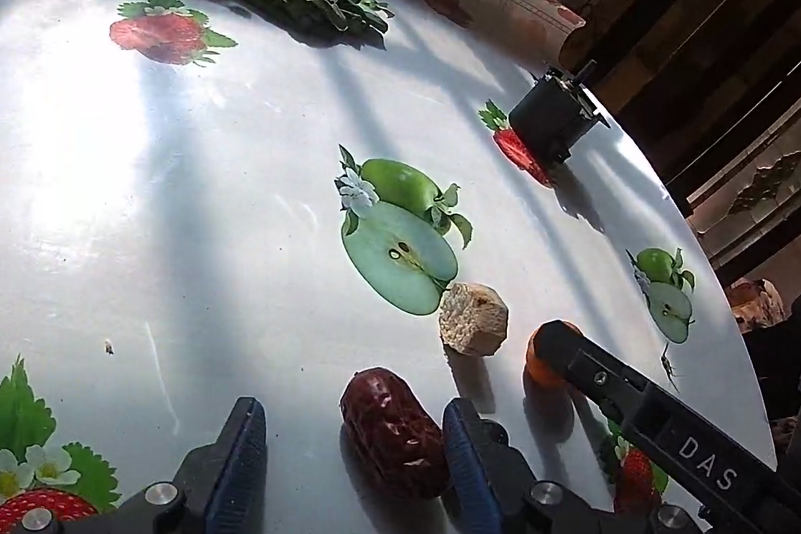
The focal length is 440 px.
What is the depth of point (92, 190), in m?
0.134
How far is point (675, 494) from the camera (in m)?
0.199
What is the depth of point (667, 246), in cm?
32.7
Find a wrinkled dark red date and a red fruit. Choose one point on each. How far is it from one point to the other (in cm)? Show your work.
Wrinkled dark red date: pixel (394, 435), depth ≈ 11.7 cm
Red fruit: pixel (509, 144), depth ≈ 30.3 cm
Difference across the image ≈ 18.3 cm
Depth difference = 30.3 - 11.7 = 18.6 cm
Distance = √(difference across the image² + depth difference²) = √(18.3² + 18.6²) = 26.1 cm
